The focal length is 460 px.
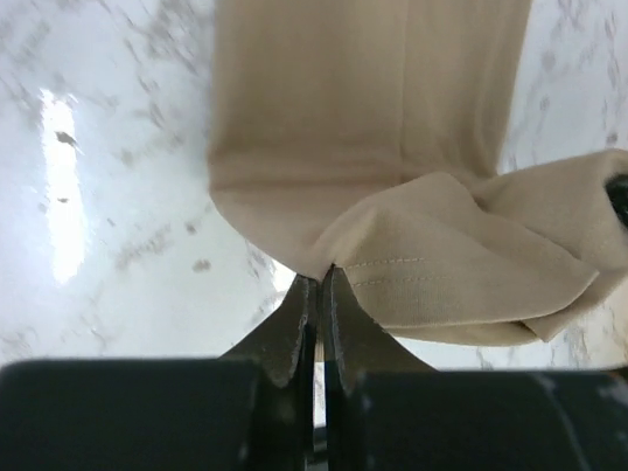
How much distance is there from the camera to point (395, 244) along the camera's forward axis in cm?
19.1

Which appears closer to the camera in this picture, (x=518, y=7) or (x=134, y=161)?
(x=134, y=161)

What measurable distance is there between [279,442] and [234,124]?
23.5 centimetres

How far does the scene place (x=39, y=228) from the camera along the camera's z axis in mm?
255

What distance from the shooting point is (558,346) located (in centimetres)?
41.7

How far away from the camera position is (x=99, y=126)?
249mm

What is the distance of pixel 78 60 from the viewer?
237 millimetres

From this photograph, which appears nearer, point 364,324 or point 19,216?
point 364,324

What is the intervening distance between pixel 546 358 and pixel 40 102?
0.440 m

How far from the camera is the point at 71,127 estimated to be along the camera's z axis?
0.245 m

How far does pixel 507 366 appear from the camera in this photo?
1.325 feet

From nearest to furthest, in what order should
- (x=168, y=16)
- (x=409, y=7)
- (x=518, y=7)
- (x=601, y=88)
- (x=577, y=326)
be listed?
(x=168, y=16)
(x=409, y=7)
(x=518, y=7)
(x=601, y=88)
(x=577, y=326)

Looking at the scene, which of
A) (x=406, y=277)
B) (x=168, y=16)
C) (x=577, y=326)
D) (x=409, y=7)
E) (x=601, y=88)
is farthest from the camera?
(x=577, y=326)

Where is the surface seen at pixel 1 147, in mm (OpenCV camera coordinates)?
(-162, -45, 238)

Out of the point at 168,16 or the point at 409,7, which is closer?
the point at 168,16

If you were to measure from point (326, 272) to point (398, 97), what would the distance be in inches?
7.52

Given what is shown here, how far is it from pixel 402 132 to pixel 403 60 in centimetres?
4.6

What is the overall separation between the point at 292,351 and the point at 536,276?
164mm

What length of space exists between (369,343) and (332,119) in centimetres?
21.8

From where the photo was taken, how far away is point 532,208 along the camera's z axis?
210mm

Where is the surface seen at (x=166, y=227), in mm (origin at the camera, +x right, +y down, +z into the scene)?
(-88, -5, 276)

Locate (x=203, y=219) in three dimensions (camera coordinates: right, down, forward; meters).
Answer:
(-0.067, -0.010, 0.282)

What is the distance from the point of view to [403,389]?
33mm
